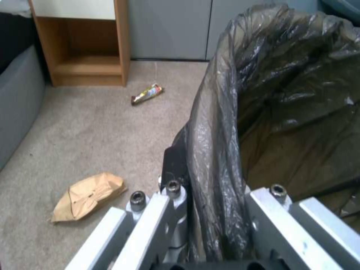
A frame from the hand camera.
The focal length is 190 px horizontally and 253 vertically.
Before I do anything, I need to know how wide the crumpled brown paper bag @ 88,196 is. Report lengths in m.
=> 0.09 m
